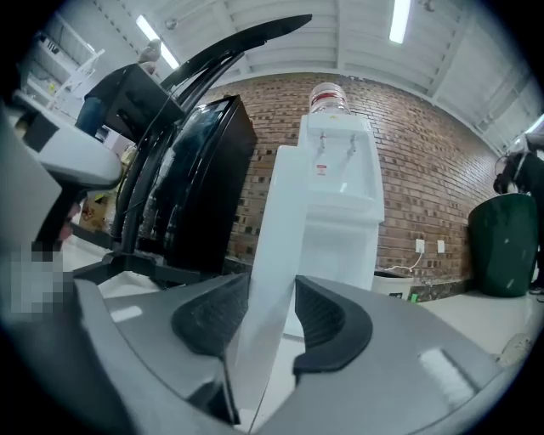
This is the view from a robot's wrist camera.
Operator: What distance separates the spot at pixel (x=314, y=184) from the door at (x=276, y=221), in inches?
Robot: about 13.8 inches
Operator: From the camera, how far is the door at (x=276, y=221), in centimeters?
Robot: about 10.7 centimeters
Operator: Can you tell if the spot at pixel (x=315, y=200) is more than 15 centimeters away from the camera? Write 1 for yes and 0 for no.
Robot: 1
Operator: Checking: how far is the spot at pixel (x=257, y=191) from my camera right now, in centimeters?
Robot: about 85.0 centimeters
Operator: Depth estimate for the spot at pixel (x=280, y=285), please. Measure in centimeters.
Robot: about 9.7 centimeters
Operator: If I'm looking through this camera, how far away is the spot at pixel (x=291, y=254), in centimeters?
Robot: about 10.2 centimeters
